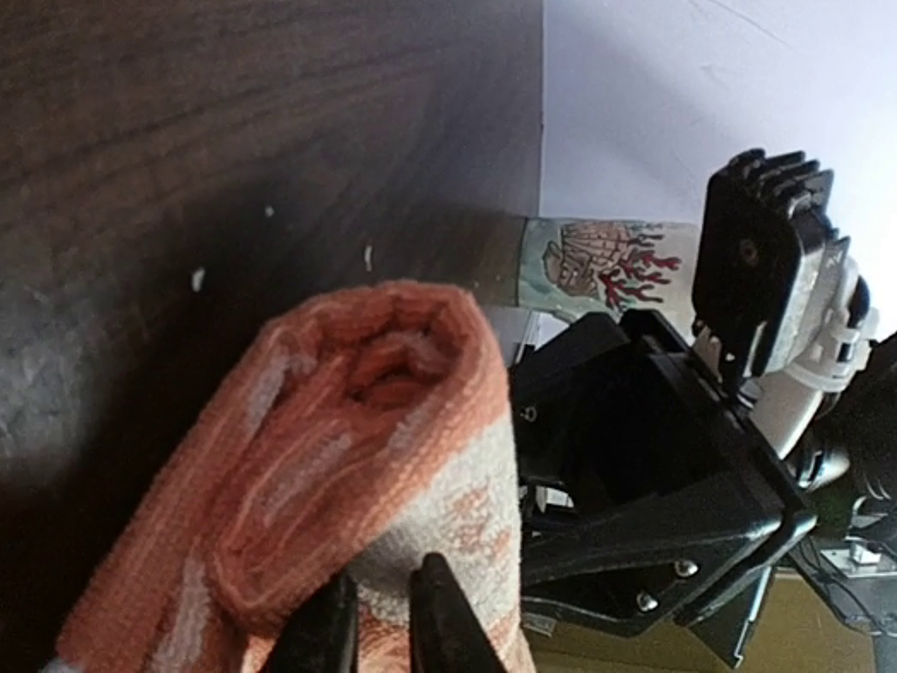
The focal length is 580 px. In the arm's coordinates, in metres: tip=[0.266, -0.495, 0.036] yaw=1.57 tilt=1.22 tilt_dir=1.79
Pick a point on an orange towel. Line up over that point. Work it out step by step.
Orange towel: pixel (353, 446)
Where the gripper would land: (244, 537)
Gap right in the image: about -0.005 m (measured parallel to the ground, though from here the point appears right of the landing spot)
Gap up in the image: about 0.029 m
Image right, in the arm's axes = (cos(yaw), sin(yaw)) = (cos(1.57), sin(1.57)) = (0.001, 1.000)
Image up, in the arm's axes = (-sin(yaw), cos(yaw)) = (-1.000, 0.001)
Move = gap right * image right + gap up * image up = -0.005 * (0.001, 1.000) + 0.029 * (-1.000, 0.001) = (-0.029, -0.005) m
Target = tip + move = (0.266, -0.495) + (-0.029, -0.005) = (0.237, -0.500) m
Length of the move = sqrt((-0.029)^2 + (-0.005)^2) = 0.029 m
Lined up before moving (within 0.02 m)? 0.029 >= 0.02, so no
